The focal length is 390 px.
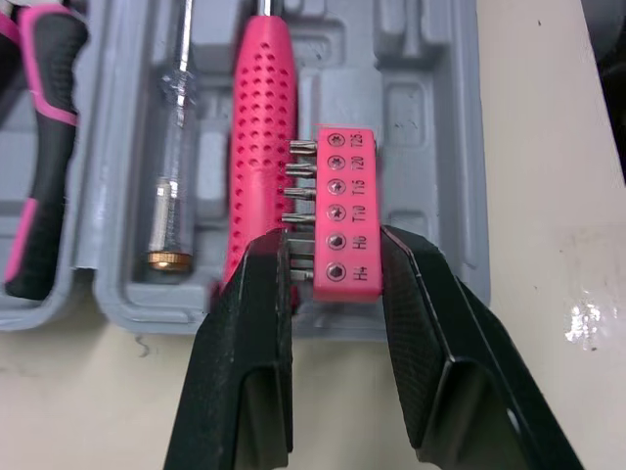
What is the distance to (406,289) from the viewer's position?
0.074 m

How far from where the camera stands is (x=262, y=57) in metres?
0.124

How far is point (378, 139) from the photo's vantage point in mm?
122

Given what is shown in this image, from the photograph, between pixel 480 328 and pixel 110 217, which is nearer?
pixel 480 328

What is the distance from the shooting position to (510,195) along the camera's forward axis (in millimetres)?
134

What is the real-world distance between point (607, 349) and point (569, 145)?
72 millimetres

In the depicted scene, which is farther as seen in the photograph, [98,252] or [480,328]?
[98,252]

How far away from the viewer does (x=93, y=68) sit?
12.9 centimetres

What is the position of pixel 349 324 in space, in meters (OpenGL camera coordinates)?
(0.011, -0.027, -0.114)

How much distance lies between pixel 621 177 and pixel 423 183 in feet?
0.241

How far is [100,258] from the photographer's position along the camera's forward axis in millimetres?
115

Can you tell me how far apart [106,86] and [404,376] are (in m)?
0.129

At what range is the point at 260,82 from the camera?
0.123 m

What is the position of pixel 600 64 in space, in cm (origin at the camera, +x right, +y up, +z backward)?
(11.1, 6.5, -14.5)

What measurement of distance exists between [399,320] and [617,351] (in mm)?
100

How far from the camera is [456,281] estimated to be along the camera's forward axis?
69mm
